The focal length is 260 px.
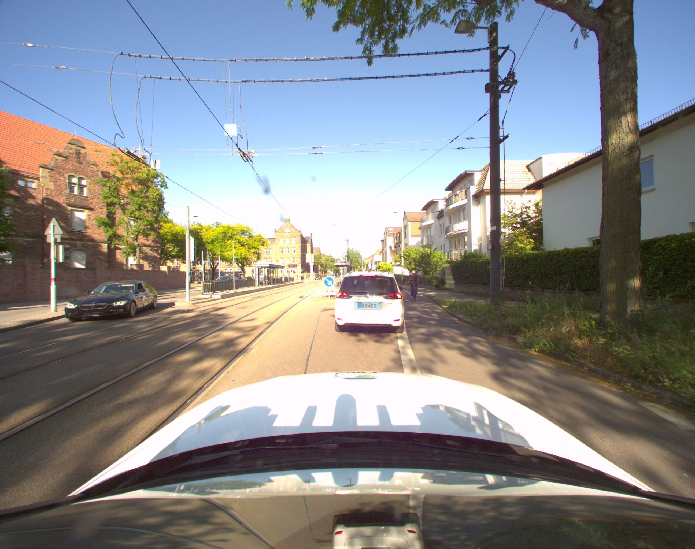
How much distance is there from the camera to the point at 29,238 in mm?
27768

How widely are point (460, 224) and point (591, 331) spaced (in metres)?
23.6

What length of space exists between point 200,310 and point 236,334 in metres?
6.47

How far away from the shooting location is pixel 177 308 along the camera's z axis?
12838 millimetres

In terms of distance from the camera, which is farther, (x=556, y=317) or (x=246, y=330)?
(x=246, y=330)

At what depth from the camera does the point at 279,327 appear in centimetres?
776

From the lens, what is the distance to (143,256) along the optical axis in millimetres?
36771

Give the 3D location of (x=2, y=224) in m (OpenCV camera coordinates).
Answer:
(-21.12, -2.87, 15.70)

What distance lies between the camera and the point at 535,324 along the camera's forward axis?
575 centimetres

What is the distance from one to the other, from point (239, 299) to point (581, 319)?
17.6m

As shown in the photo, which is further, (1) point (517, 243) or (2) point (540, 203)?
(2) point (540, 203)

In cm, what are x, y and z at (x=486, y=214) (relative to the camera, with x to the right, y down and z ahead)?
(1216, -521, 2350)

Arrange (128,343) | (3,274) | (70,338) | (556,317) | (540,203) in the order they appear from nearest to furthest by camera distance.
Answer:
(556,317)
(128,343)
(70,338)
(3,274)
(540,203)

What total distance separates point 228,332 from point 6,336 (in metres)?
6.27

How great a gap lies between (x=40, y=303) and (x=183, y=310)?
32.8ft

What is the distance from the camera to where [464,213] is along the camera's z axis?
26.6m

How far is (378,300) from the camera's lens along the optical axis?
631 centimetres

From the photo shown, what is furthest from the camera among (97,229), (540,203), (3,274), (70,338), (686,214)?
(97,229)

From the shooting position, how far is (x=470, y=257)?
18872 millimetres

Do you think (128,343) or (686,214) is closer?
(128,343)

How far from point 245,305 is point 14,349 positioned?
795 cm

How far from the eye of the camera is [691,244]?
6014 mm

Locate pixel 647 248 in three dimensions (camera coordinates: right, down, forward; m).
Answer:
(7.85, -0.65, 6.92)
